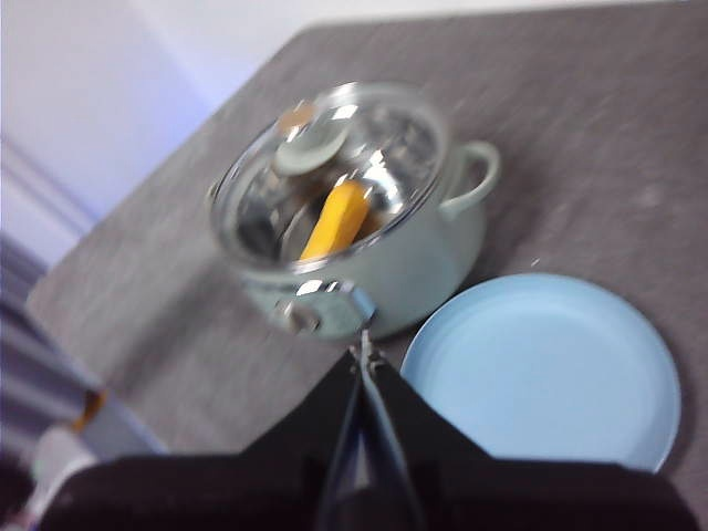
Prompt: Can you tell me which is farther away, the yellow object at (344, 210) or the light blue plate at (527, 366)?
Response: the yellow object

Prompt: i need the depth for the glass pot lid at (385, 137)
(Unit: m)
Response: 0.502 m

